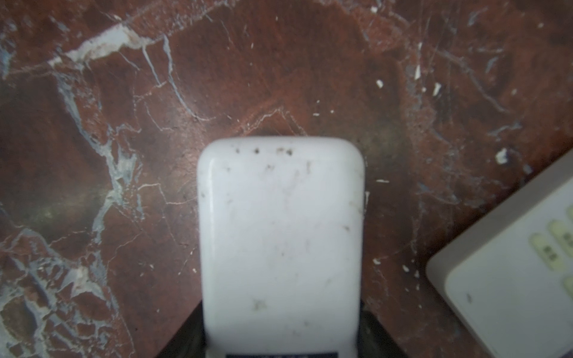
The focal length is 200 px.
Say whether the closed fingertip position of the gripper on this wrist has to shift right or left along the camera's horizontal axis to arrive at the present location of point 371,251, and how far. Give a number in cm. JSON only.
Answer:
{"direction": "right", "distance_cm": 4.7}

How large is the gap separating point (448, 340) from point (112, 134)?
0.646 feet

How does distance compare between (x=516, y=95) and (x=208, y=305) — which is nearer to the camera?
(x=208, y=305)

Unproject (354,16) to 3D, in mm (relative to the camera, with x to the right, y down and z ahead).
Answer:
(35, -70, 92)

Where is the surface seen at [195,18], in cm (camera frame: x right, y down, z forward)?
(-4.0, -7.3, 9.7)

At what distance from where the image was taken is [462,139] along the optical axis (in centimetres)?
9.4

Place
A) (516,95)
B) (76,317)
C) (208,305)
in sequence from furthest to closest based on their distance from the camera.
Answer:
(76,317) → (516,95) → (208,305)

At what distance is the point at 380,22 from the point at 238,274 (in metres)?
0.115

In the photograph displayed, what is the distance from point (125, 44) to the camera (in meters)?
0.100

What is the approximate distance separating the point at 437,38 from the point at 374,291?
0.115 m

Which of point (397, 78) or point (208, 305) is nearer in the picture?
point (208, 305)

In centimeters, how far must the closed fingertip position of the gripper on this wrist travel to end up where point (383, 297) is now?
5.4

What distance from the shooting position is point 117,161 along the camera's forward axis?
0.344ft

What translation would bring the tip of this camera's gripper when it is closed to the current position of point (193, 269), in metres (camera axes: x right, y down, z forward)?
(-0.044, -0.006, 0.013)

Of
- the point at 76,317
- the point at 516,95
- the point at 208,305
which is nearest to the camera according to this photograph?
the point at 208,305

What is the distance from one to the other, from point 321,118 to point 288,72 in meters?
0.026

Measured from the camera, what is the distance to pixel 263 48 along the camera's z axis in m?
0.096

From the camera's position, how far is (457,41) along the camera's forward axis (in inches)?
3.56

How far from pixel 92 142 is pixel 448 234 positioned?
0.184m

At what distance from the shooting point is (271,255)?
2.43 inches

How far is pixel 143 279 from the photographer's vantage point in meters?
0.109

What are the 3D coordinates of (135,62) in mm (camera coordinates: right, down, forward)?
(-71, -55, 100)

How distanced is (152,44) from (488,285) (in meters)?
0.180

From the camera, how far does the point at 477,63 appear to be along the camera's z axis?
9.1 centimetres

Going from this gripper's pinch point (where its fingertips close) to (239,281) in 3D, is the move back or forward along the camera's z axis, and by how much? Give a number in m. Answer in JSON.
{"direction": "back", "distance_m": 0.032}

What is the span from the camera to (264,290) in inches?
2.45
